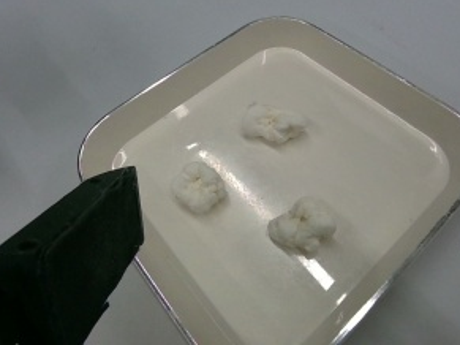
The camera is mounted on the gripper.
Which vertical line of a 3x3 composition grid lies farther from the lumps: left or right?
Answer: left
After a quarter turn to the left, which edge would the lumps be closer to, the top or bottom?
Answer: top
